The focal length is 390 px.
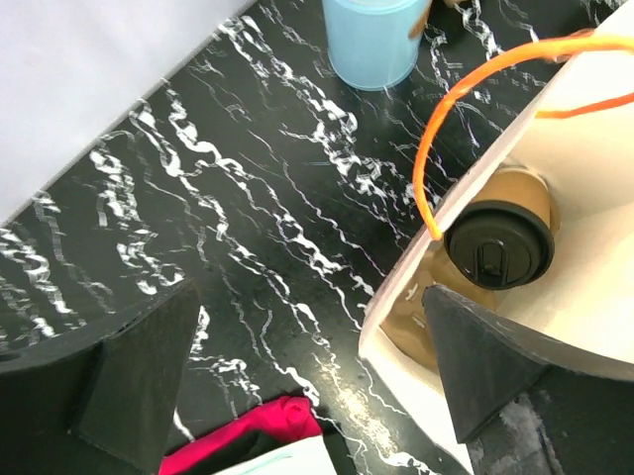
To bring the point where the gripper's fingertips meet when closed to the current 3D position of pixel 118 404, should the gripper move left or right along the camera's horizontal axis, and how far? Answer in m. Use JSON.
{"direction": "left", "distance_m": 0.044}

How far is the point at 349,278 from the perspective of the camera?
441 mm

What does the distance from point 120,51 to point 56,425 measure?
45.2 cm

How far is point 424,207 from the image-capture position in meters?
0.151

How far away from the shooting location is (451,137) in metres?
0.443

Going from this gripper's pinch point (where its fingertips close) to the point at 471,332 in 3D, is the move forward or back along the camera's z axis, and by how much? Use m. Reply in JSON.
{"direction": "back", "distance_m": 0.043}

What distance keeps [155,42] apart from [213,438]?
44.9 cm

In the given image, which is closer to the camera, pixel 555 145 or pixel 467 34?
pixel 555 145

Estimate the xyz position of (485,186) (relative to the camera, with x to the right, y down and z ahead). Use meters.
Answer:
(0.152, -0.050, 0.350)

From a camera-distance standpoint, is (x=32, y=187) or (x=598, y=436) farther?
(x=32, y=187)

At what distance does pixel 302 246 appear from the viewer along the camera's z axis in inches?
17.73

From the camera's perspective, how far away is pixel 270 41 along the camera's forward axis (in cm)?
47.8

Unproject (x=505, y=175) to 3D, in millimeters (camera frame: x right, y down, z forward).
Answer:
(178, -62, 366)

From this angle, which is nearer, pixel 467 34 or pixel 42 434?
pixel 42 434

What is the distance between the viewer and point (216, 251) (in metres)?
0.461

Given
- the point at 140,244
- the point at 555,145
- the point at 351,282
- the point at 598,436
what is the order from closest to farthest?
the point at 598,436
the point at 555,145
the point at 351,282
the point at 140,244

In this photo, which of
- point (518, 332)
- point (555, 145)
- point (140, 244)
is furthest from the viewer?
point (140, 244)

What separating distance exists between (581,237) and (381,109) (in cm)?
24.9

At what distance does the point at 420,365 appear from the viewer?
389mm

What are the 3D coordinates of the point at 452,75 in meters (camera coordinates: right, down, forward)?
(0.157, -0.194, 0.449)

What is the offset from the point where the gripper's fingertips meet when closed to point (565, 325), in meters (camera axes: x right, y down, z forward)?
(0.174, 0.039, 0.117)

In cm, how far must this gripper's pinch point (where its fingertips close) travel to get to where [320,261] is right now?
29.8

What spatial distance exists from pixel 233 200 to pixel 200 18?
0.218m

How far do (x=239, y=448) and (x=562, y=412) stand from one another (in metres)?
0.393

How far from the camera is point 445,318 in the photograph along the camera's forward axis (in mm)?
128

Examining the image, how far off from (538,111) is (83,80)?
1.437ft

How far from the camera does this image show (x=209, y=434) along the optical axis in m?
0.430
